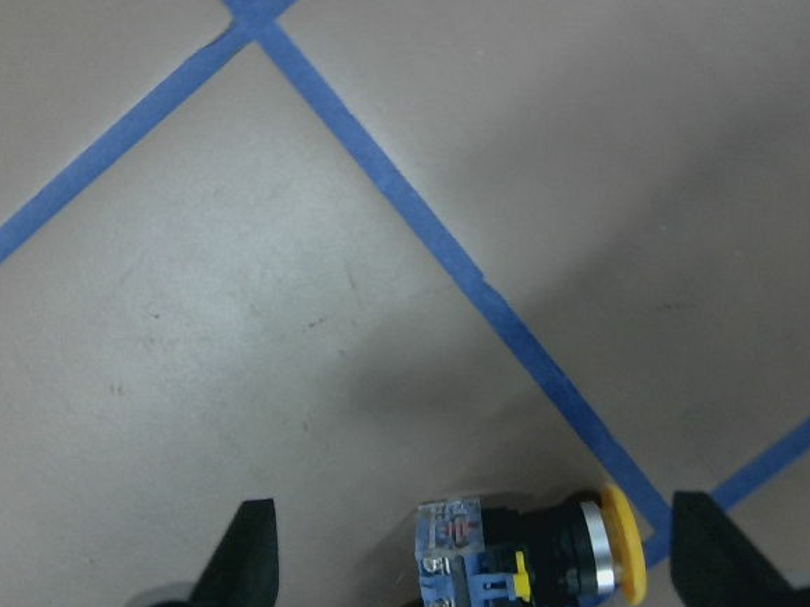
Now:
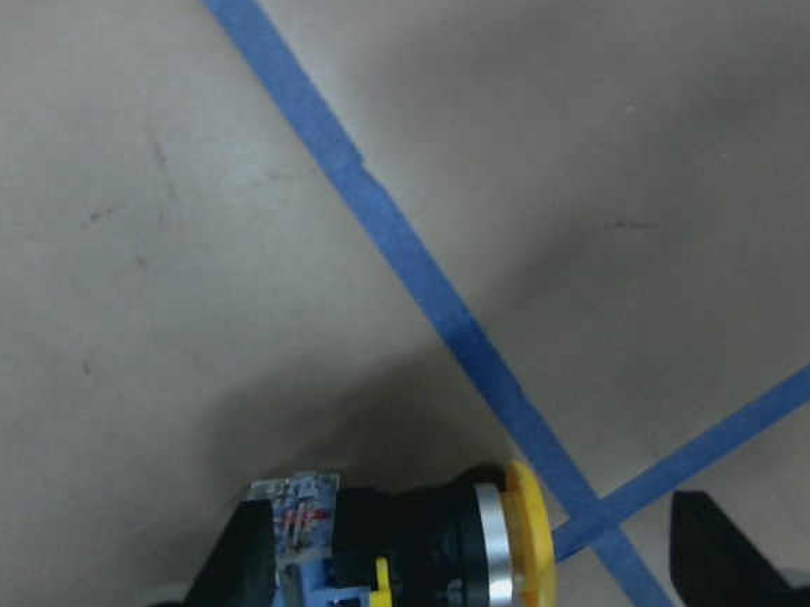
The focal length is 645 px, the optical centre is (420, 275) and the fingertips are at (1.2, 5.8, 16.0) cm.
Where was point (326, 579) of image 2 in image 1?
[481, 568]
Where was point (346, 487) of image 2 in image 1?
[485, 508]
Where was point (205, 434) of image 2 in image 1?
[384, 470]
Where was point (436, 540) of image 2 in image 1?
[555, 540]
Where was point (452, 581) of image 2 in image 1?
[569, 569]
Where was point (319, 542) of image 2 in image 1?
[474, 542]
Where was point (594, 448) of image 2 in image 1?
[668, 474]
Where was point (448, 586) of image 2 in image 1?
[567, 573]
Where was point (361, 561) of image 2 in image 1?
[505, 554]
